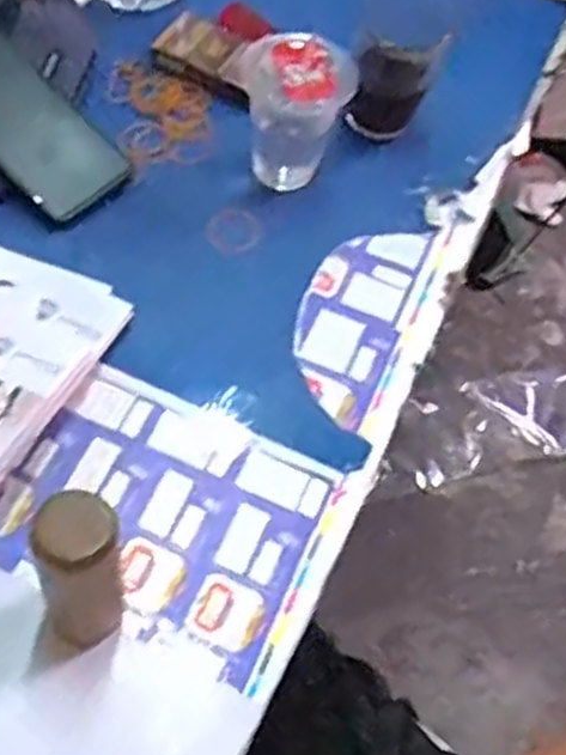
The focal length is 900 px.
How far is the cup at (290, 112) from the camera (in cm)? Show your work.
Endpoints: (294, 32), (294, 191)
Real span: about 10.8 cm
Span in pixels = 191 - 32 = 159 px
Depth = focal length * real span / span in pixels = 900 * 10.8 / 159 = 61.1 cm
